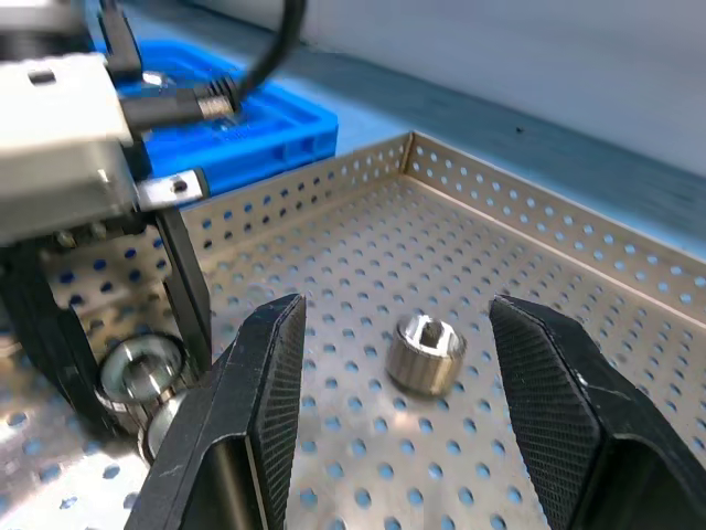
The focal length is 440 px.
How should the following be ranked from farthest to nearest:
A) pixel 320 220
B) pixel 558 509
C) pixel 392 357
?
1. pixel 320 220
2. pixel 392 357
3. pixel 558 509

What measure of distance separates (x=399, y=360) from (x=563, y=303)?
13.7 cm

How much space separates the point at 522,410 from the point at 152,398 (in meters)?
0.129

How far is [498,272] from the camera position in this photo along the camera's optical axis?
29.0cm

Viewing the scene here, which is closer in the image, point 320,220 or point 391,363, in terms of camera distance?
point 391,363

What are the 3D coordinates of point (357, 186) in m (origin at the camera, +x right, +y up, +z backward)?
(0.009, 0.065, -0.340)

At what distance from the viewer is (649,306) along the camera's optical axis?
281 mm

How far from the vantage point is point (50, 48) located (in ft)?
0.414

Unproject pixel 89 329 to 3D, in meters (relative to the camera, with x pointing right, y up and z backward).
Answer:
(-0.120, -0.028, -0.201)

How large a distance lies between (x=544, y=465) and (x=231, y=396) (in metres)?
0.055

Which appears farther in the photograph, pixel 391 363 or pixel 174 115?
pixel 391 363

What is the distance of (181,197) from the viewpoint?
0.151 m

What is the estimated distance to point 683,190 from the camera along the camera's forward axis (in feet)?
1.475

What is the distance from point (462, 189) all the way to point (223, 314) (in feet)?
0.724

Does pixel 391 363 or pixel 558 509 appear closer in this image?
pixel 558 509

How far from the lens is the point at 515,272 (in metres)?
0.293

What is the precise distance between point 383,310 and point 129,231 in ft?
0.450

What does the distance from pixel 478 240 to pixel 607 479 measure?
0.878 feet

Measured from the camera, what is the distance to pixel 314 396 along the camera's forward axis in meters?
0.194

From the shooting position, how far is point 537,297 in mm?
274

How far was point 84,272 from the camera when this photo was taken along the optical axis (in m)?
0.201

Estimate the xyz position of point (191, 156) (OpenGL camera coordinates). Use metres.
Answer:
(-0.085, 0.062, -0.237)

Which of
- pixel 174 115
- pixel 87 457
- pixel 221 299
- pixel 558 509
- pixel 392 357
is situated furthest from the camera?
pixel 221 299
